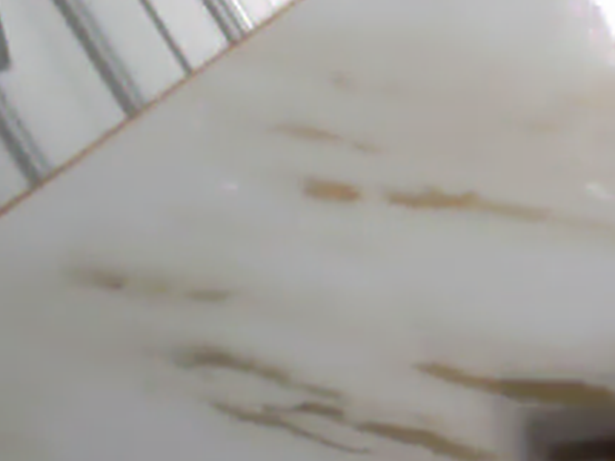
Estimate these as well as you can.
Operator: What is the distance between the camera and the spot at pixel <502, 327>? Use a full sentence.
Robot: In this image, the depth of the spot at pixel <502, 327> is roughly 43.2 centimeters.
Operator: Give the depth of the spot at pixel <64, 224> relative to the camera. Use a full sentence.
Robot: The spot at pixel <64, 224> appears at a camera distance of 47.1 centimeters.
Operator: I'm wondering how far the spot at pixel <502, 327> is from the spot at pixel <164, 264>. Use a full sentence.
Robot: distance from the spot at pixel <164, 264> to the spot at pixel <502, 327> is roughly 12.1 centimeters
Operator: Let me check the distance from the spot at pixel <144, 339> to the spot at pixel <64, 224>. Use a full sentence.
Robot: The vector from the spot at pixel <144, 339> to the spot at pixel <64, 224> has a length of 5.0 centimeters.
Operator: Give me the direct distance from the spot at pixel <230, 310> to the spot at pixel <256, 193>. Use a full sentence.
Robot: The actual distance between the spot at pixel <230, 310> and the spot at pixel <256, 193> is close to 4.3 centimeters.
